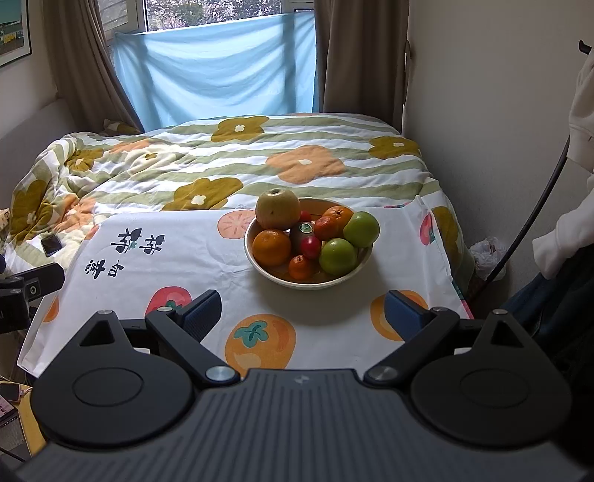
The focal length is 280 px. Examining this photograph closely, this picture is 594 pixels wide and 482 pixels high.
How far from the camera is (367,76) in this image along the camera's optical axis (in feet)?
4.53

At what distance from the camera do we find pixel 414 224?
1.605 ft

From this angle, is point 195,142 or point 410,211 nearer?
point 410,211

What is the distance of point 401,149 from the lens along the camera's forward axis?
41.90 inches

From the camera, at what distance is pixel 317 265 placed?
1.318 ft

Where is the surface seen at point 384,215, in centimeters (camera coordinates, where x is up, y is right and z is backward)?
(2.6, 16.1, -52.0)

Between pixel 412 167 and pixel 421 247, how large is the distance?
1.918 ft

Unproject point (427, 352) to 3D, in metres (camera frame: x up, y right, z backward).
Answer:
(-0.034, 0.035, -0.065)

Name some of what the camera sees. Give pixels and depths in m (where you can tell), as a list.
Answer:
- cream bowl [266,273]: 0.379 m
- black cable [535,211]
- wall [482,111]: 0.771 m
- large yellow pear [277,208]: 0.419 m
- kiwi [302,233]: 0.424 m
- white fruit-print cloth [156,274]: 0.420 m

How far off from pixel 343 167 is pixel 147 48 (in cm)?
145.5

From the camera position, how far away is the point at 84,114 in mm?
1347

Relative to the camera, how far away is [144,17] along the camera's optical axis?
111.8cm

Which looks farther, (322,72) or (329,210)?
(322,72)

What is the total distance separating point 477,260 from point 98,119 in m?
2.28

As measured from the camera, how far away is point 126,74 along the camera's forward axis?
4.389 feet

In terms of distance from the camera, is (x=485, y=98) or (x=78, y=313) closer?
(x=78, y=313)

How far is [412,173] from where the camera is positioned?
2.975 ft

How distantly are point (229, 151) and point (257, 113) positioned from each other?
2.202 ft
